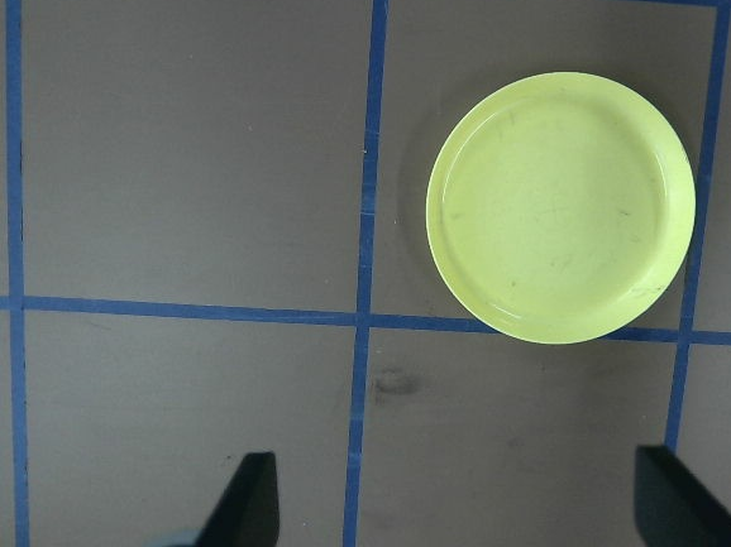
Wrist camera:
**What's the minimum gripper opening that fits around the yellow plate in centimeters? Answer in JSON.**
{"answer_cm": 18.6}

